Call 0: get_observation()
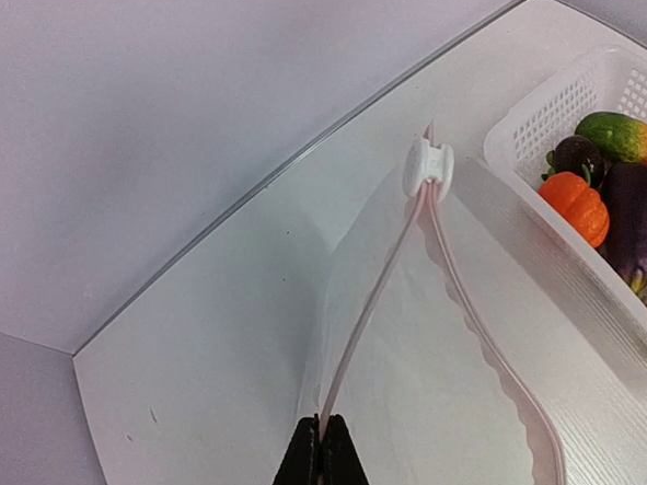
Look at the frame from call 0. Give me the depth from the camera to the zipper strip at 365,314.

Roughly 40.1cm.

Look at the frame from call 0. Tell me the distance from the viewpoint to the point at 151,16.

Roughly 31.3cm.

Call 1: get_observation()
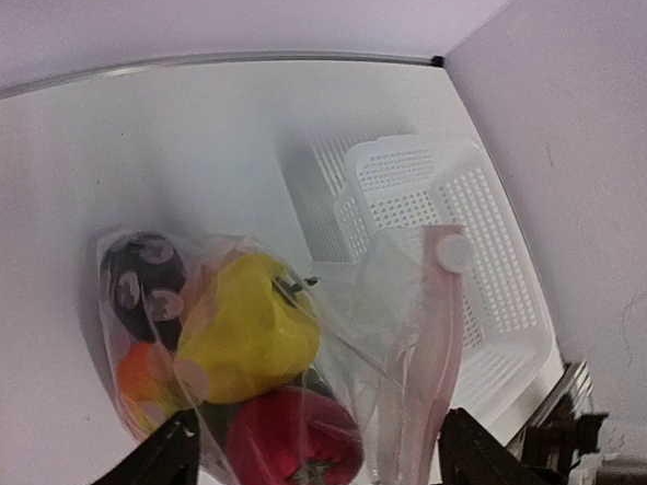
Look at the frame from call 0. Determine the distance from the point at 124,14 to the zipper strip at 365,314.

Roughly 41.4cm.

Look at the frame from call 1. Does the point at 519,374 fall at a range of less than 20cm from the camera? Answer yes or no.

No.

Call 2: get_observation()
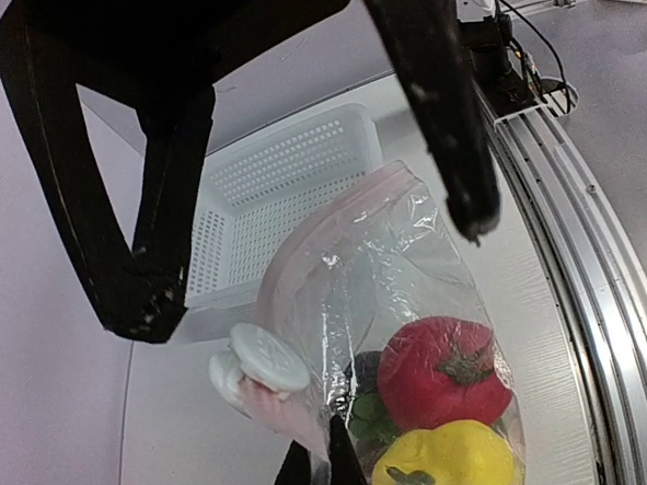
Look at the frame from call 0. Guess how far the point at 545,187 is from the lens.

Roughly 31.7cm.

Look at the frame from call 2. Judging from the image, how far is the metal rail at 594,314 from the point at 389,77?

Roughly 56.8cm.

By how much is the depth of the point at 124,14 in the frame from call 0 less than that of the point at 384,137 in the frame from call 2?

31.8cm.

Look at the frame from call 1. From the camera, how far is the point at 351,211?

Roughly 40.7cm.

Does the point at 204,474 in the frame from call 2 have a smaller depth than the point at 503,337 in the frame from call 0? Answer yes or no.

No.

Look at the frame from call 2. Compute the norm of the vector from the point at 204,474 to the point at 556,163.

Roughly 65.4cm.

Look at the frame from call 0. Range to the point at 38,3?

Roughly 23.3cm.

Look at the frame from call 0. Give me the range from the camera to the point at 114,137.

Roughly 38.5cm.

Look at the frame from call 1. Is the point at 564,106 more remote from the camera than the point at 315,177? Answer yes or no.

Yes.

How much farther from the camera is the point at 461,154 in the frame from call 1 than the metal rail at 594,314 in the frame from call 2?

18.4cm.

